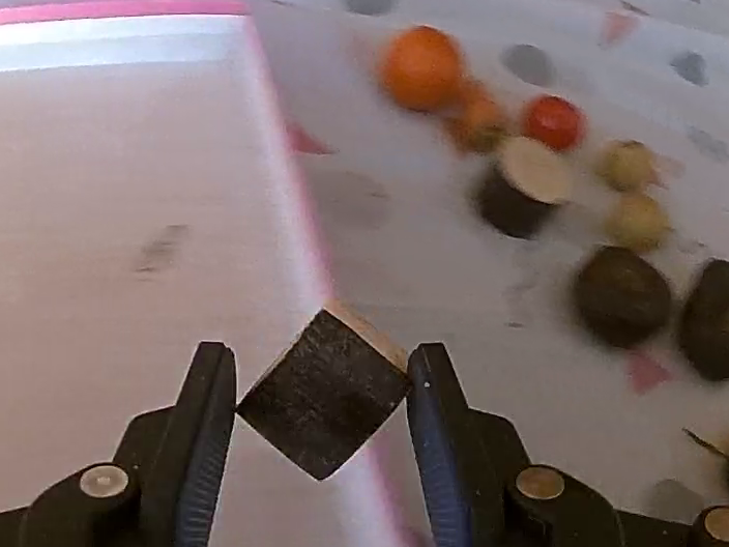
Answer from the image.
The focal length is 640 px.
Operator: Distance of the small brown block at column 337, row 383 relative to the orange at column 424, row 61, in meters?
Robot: 0.196 meters.
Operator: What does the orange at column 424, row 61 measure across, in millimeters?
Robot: 37 millimeters.
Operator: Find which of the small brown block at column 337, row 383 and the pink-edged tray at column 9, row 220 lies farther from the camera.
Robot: The pink-edged tray.
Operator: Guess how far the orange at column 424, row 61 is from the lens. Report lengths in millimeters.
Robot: 278 millimeters.
